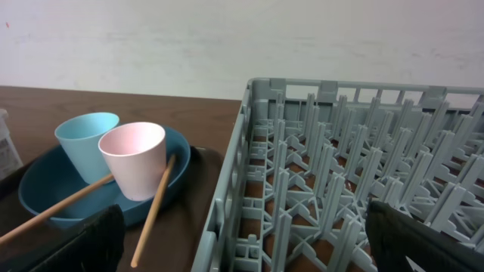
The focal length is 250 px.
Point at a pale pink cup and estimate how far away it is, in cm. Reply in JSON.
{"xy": [133, 143], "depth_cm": 32.9}
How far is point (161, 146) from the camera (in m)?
0.30
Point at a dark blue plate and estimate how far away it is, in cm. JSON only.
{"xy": [53, 180], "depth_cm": 32.4}
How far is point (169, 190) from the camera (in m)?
0.29
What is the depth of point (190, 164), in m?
0.40
